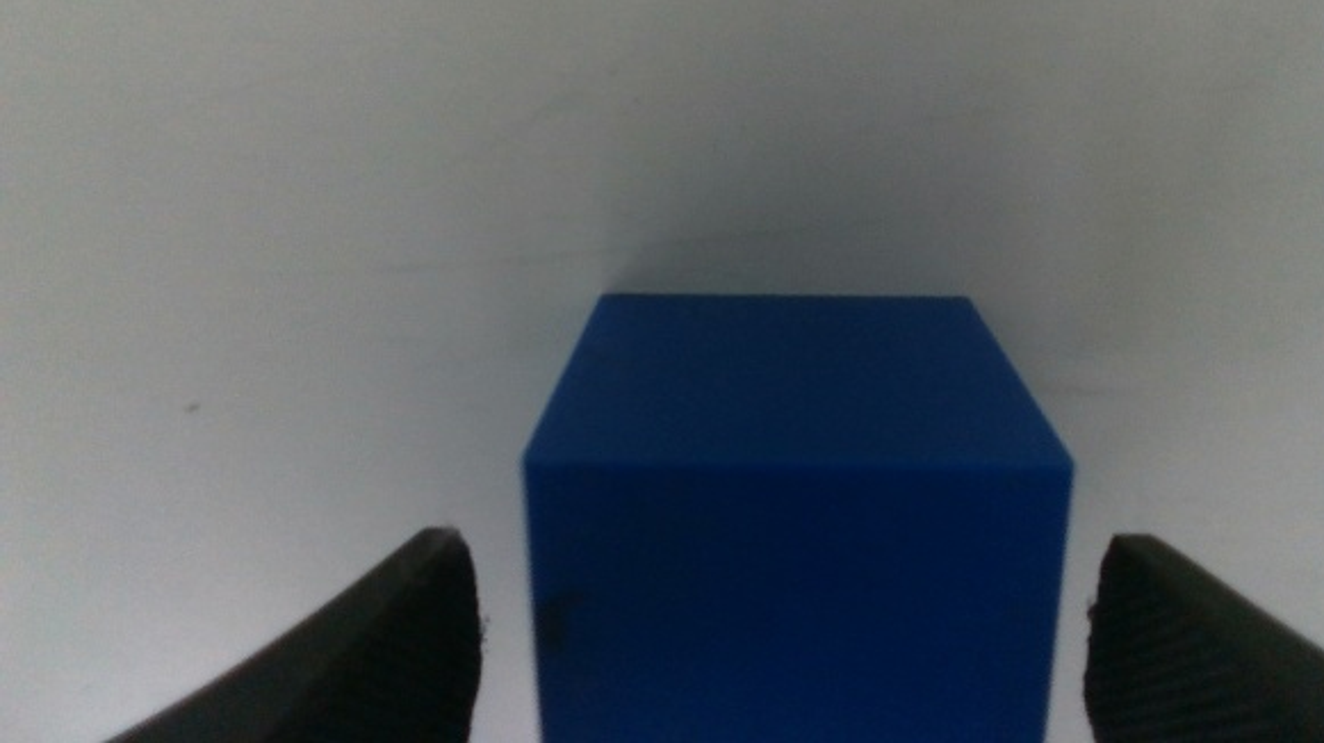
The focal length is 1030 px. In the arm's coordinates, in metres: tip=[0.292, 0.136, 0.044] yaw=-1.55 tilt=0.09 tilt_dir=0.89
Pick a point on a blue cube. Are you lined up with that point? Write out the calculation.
Blue cube: at (798, 520)
Going straight down, the gripper lands at: (785, 606)
Error right in the image ≈ 0.001 m
Error up in the image ≈ 0.015 m
Image right, in the arm's axes = (cos(yaw), sin(yaw)) = (cos(-1.55), sin(-1.55)) = (0.021, -1.000)
Image up, in the arm's axes = (-sin(yaw), cos(yaw)) = (1.000, 0.021)
Move = error right × image right + error up × image up = 0.001 × (0.021, -1.000) + 0.015 × (1.000, 0.021) = (0.015, -0.001) m
Target = tip + move = (0.292, 0.136) + (0.015, -0.001) = (0.307, 0.135) m
Distance to move = √(0.015² + (-0.001)²) = 0.015 m
Lined up (within 0.02 m)? 0.015 < 0.02, so yes
